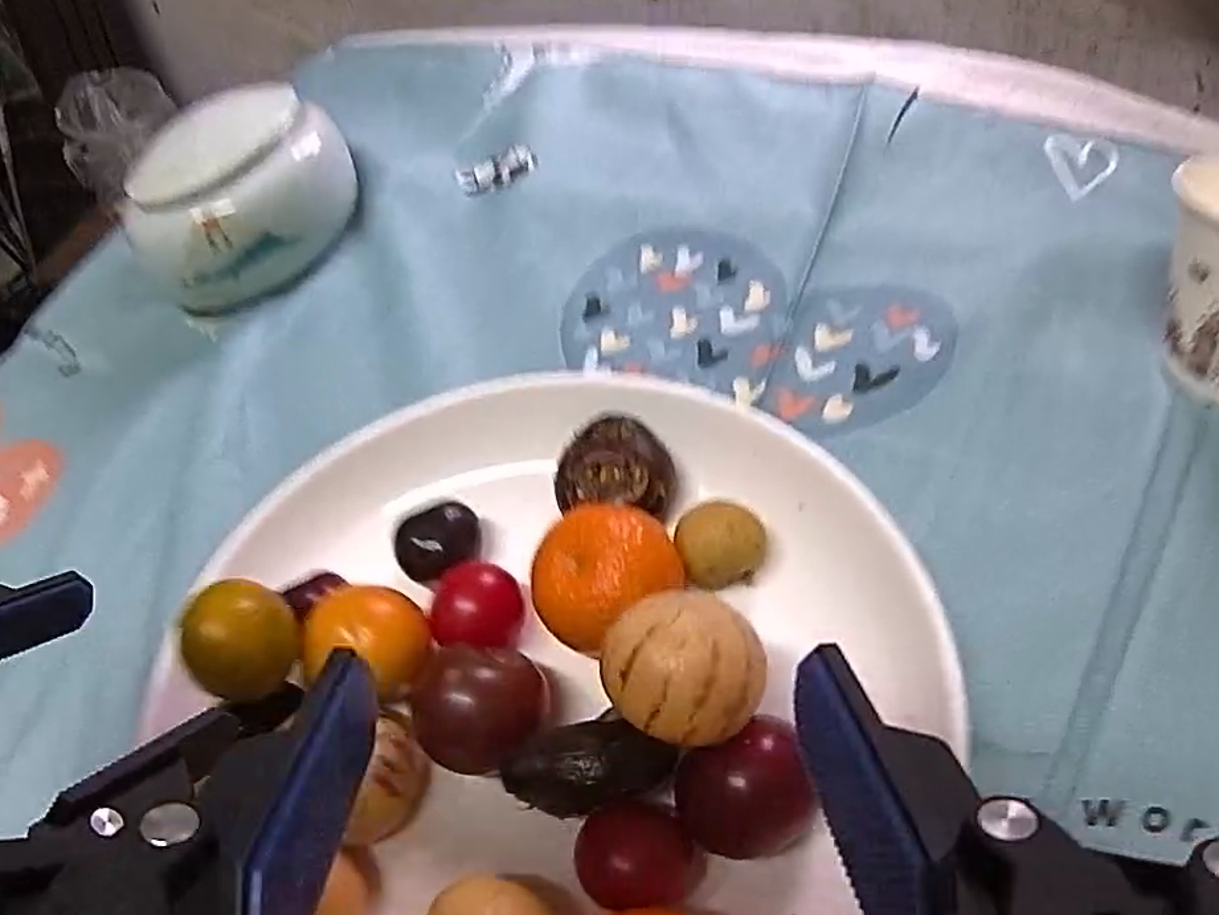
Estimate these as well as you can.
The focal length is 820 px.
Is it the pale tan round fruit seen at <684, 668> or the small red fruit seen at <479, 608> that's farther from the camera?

the small red fruit

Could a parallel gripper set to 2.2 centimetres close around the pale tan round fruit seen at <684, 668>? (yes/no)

no

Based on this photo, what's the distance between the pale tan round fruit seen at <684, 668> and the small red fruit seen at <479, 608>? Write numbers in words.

eight centimetres

